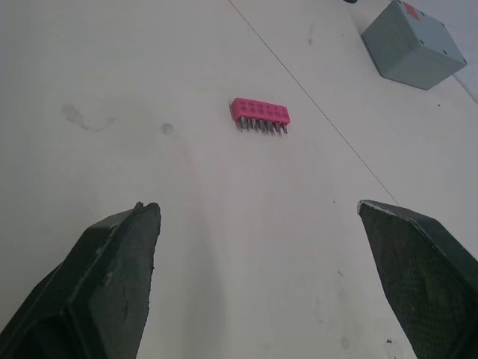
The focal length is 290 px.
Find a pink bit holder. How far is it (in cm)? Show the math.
Location: (252, 114)
Opposite edges: (258, 128), (262, 103)
Apparent size = √((262 − 258)² + (128 − 103)²) = 25 px
Actual size ≈ 2.0 cm
Distance from the camera = focal length × actual size ÷ apparent size = 290 × 2.0 ÷ 25 = 23.2 cm
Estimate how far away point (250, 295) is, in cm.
15.8
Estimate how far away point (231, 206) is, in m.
0.178
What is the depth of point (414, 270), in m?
0.069
